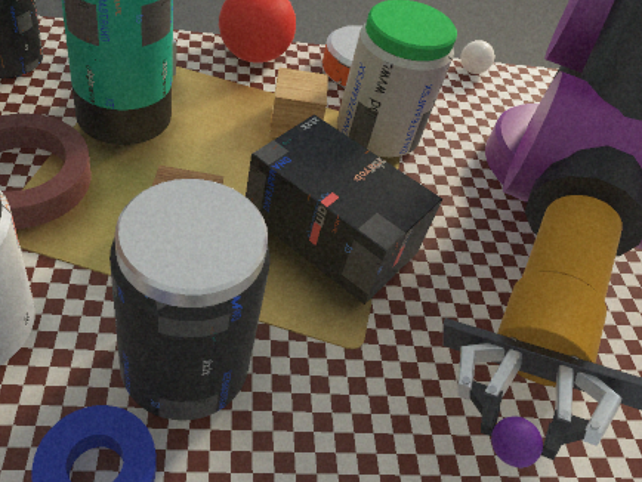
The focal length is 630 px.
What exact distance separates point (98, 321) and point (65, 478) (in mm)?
116

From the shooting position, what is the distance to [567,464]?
44.2 centimetres

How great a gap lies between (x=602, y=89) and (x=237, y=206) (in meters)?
0.29

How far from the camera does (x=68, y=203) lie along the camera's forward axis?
489 mm

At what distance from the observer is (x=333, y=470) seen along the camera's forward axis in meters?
0.41

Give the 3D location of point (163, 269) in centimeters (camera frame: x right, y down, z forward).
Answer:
(-7.8, 1.4, 30.8)

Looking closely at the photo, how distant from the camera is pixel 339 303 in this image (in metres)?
0.49

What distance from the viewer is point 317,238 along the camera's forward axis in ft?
1.59

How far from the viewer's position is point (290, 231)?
0.50 metres

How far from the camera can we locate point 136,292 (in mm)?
316

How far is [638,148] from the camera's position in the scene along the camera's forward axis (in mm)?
447

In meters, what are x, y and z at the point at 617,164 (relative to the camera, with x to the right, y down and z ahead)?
(0.201, -0.052, 0.440)

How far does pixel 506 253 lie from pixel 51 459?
390 millimetres

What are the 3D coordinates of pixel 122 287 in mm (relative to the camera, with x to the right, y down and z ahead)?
(-102, 24, 319)

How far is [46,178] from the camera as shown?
0.51m
